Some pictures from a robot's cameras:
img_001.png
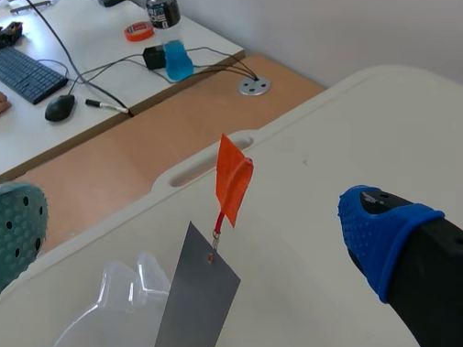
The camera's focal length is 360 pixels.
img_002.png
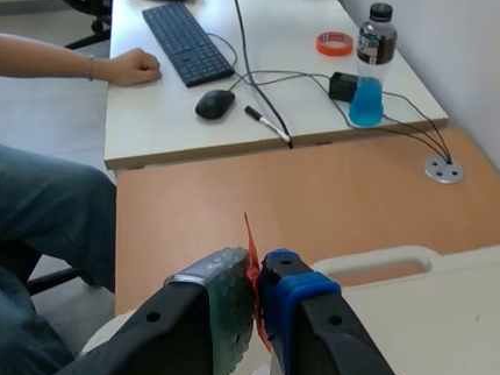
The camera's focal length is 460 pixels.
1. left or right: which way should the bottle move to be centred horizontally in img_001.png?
Right.
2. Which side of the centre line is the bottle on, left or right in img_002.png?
Right.
